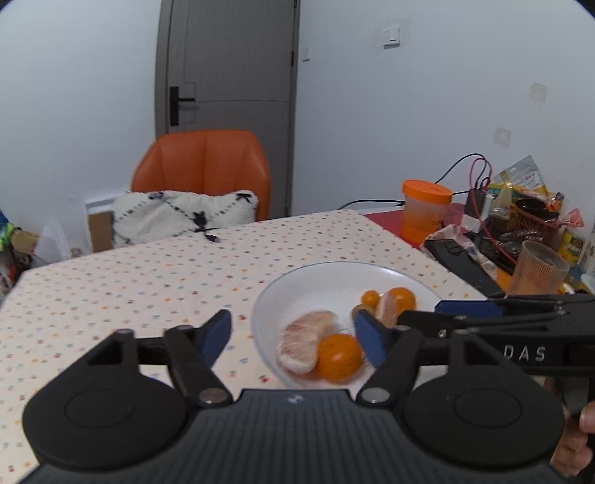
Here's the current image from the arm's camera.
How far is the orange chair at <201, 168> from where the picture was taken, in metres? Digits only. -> 0.882
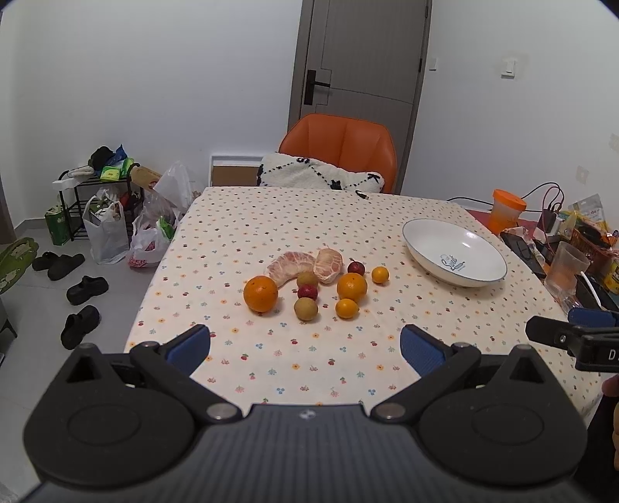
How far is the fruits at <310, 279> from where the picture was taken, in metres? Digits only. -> 0.370
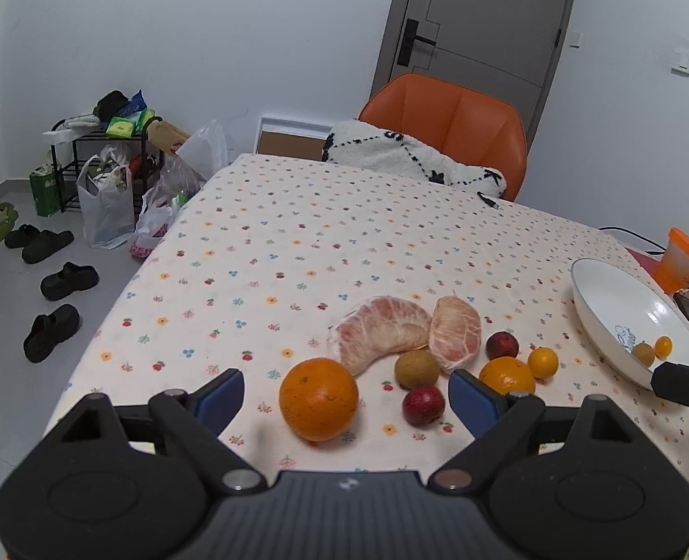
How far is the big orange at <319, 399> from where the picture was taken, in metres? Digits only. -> 0.165
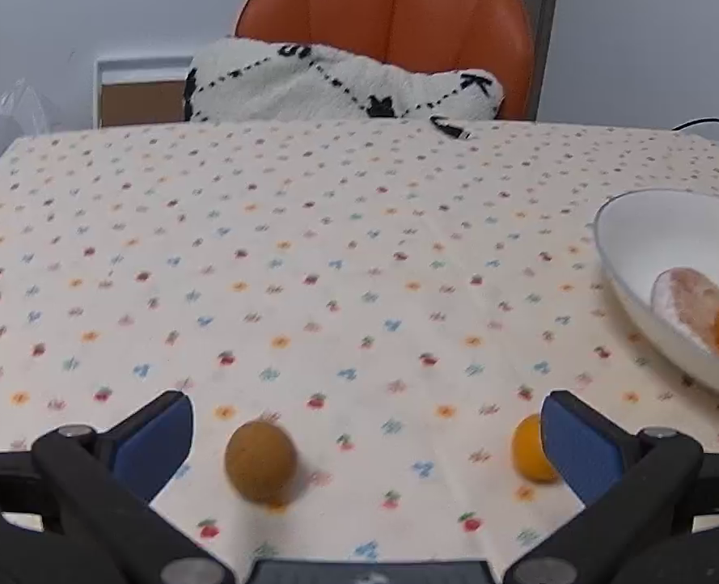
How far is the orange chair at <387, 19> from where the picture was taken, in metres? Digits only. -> 0.930
